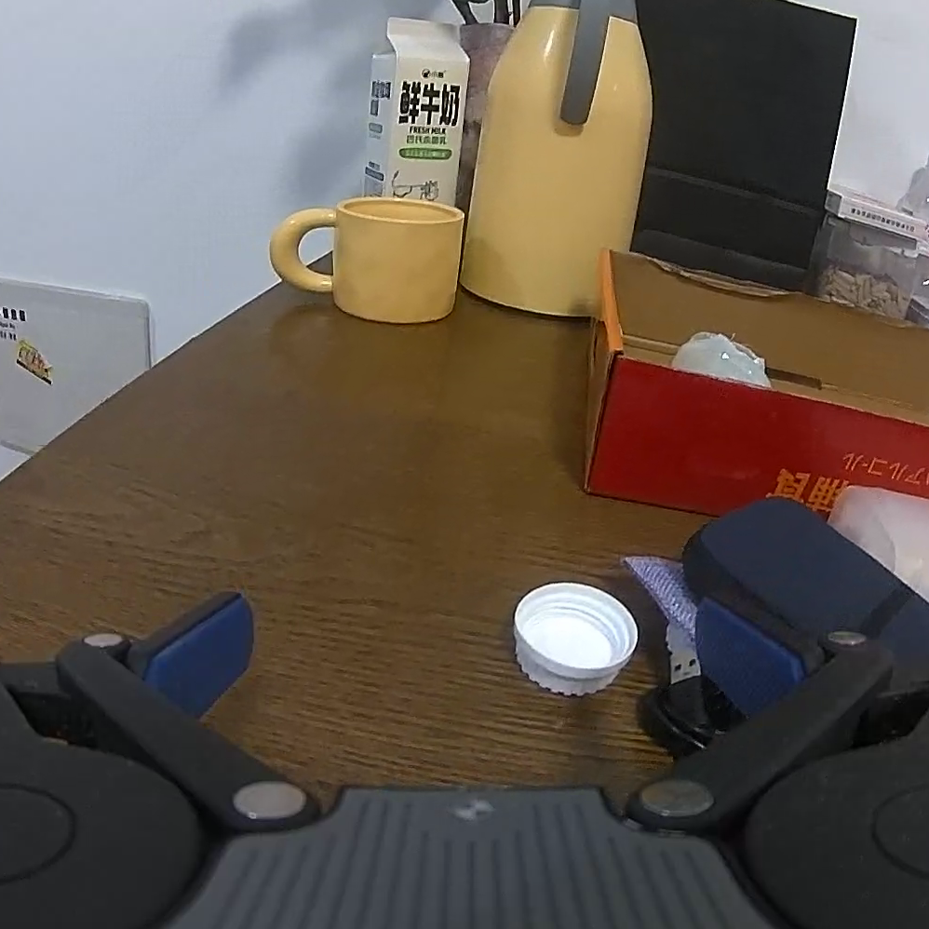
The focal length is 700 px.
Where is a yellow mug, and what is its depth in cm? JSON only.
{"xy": [398, 251], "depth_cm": 47.0}
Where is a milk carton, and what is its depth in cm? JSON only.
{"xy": [420, 84], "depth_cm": 56.3}
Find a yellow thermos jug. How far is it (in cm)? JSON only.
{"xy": [559, 171], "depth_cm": 49.6}
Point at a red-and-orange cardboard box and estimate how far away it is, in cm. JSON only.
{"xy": [823, 432], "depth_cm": 28.4}
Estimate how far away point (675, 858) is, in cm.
5.0
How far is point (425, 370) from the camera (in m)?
0.430
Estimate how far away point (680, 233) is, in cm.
63.7
